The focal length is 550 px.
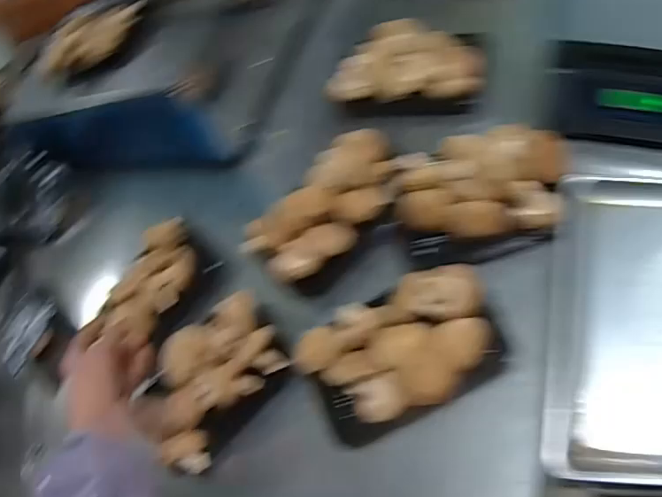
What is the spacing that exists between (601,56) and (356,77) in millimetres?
305

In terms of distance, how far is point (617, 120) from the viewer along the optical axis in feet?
1.619

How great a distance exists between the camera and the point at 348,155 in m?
0.603

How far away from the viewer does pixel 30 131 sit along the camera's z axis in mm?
871

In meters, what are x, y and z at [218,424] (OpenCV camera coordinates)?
(-0.128, 0.186, 0.567)

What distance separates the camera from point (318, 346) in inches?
20.35

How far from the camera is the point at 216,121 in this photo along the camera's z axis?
777 millimetres

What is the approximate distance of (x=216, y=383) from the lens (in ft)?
1.838

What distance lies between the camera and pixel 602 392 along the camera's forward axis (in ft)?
1.083

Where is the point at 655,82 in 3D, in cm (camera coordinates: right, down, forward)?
(31.2, -17.5, 45.7)

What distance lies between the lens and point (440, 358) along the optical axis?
471mm

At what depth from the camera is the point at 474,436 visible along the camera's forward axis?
18.04 inches

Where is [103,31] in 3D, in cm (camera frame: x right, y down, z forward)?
(-33.6, -30.2, 68.5)
